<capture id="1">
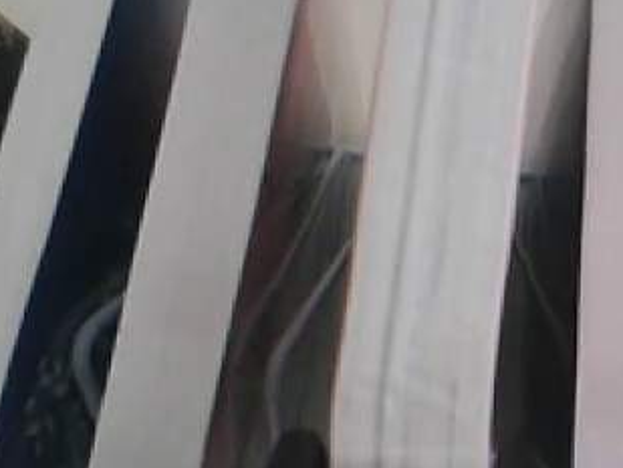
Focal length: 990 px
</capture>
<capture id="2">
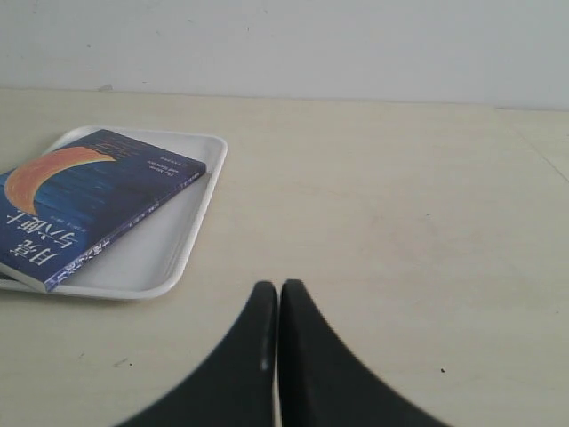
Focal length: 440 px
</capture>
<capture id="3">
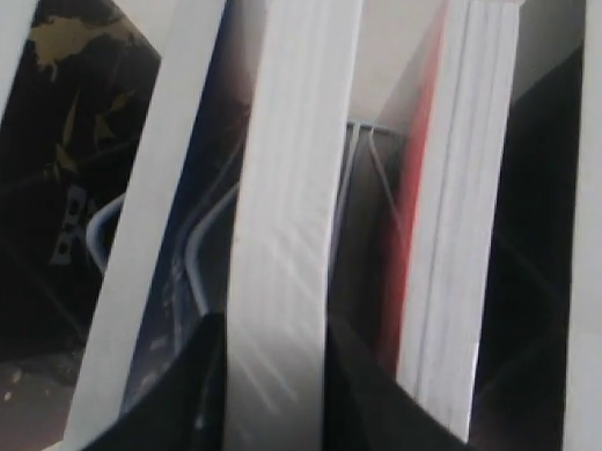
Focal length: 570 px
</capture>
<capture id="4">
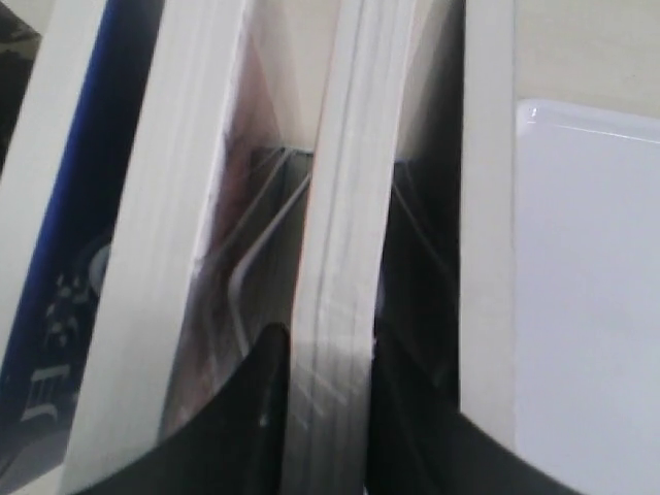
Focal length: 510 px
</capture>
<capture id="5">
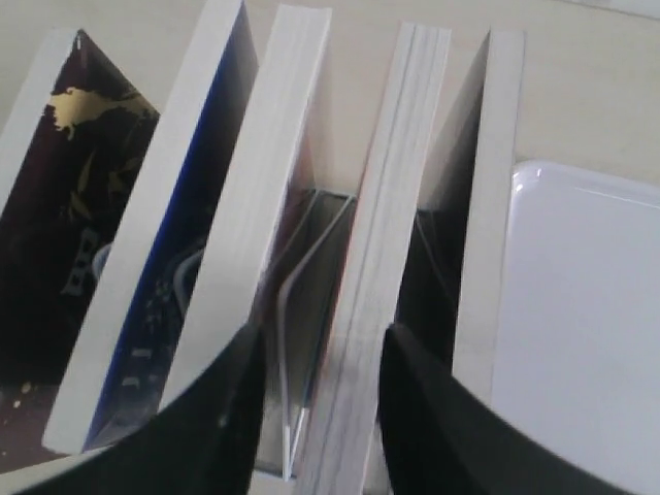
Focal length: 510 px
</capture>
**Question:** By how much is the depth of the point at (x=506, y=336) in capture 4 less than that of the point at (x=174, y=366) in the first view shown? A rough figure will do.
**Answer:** 0.06 m

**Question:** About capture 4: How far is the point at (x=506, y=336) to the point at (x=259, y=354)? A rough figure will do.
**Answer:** approx. 0.05 m

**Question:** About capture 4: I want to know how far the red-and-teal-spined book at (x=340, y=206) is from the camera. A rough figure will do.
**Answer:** approx. 0.10 m

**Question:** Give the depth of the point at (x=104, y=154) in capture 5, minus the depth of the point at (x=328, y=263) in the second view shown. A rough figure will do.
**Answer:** -0.18 m

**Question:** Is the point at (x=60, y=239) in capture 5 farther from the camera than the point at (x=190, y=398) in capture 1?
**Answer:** yes

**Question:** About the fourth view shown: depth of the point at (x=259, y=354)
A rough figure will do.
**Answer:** approx. 0.10 m

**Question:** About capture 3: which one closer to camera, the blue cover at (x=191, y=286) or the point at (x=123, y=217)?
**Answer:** the point at (x=123, y=217)

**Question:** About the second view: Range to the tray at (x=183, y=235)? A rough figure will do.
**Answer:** approx. 0.40 m

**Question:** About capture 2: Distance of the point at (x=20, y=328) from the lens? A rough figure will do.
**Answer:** approx. 0.31 m

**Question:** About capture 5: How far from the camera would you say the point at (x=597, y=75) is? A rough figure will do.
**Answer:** approx. 0.38 m

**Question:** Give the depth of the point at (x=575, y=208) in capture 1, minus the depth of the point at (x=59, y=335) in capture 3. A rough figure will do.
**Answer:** -0.03 m

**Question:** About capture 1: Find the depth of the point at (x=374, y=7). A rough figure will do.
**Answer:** approx. 0.39 m

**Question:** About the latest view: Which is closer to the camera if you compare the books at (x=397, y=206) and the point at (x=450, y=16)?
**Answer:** the books at (x=397, y=206)

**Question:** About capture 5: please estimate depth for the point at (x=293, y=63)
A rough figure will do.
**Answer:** approx. 0.16 m

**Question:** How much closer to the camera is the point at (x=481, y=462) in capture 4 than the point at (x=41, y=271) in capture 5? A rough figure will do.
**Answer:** 0.10 m

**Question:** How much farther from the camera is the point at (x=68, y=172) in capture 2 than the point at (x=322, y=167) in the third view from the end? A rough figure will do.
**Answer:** 0.34 m

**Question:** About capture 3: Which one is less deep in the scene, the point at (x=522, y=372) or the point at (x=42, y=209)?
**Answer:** the point at (x=522, y=372)

